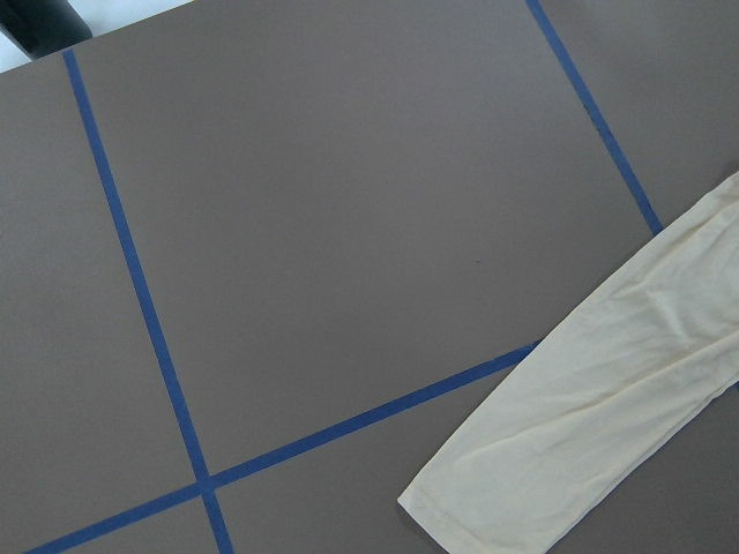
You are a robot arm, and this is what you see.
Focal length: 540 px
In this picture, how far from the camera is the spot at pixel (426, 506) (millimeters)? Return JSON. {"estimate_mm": 390}
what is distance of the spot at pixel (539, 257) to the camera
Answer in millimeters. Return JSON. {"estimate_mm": 428}
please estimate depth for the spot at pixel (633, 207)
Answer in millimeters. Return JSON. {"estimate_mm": 435}
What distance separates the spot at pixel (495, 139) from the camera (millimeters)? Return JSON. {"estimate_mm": 450}
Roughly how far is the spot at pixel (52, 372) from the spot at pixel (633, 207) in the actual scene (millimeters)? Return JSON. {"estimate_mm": 480}
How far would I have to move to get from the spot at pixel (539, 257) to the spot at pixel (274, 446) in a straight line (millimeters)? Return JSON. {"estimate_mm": 253}
